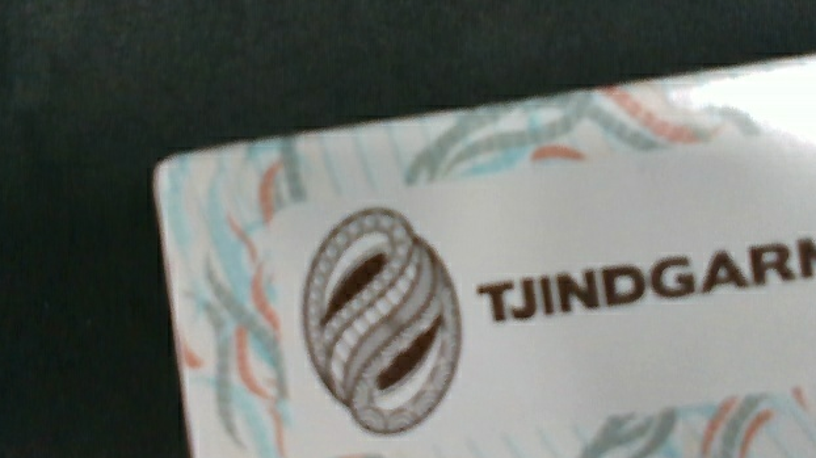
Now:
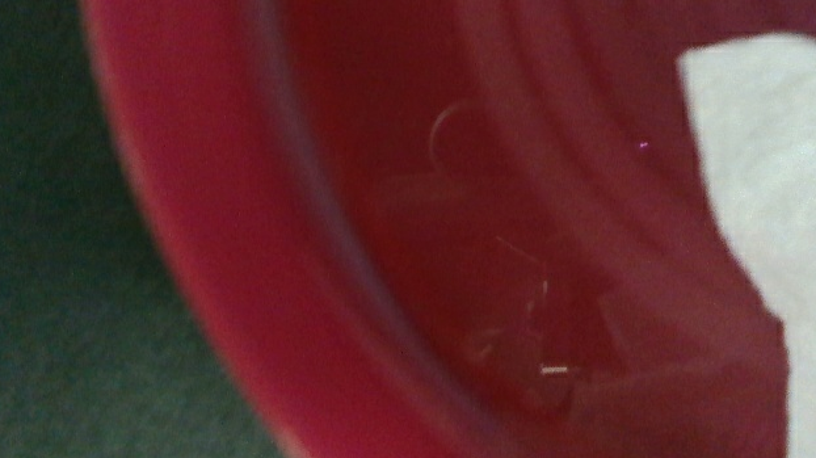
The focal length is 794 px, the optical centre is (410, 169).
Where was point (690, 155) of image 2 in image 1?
out of view
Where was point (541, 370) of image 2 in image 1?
out of view
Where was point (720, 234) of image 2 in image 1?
out of view
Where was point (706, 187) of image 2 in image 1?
out of view
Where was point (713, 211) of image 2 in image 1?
out of view
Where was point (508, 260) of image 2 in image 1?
out of view
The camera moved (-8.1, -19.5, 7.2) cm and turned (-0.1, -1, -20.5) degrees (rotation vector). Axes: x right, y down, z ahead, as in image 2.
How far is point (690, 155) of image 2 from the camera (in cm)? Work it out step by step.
Same point in image 1: out of view, so can't triangulate
Estimated depth ≈ 9.5 cm
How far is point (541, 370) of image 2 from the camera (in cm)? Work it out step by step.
Same point in image 1: out of view, so can't triangulate
Estimated depth ≈ 9.5 cm
